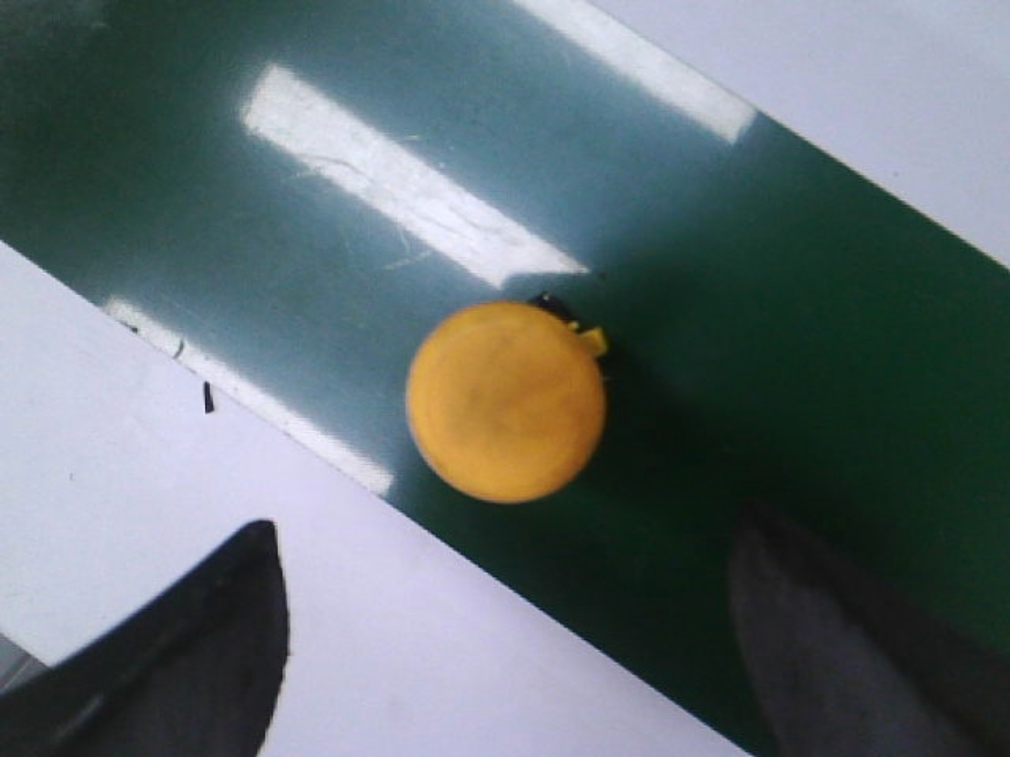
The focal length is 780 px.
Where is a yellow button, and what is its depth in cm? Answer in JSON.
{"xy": [507, 402], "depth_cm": 14.7}
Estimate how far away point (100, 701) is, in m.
0.070
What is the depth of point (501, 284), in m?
0.212
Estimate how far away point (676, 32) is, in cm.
26.9
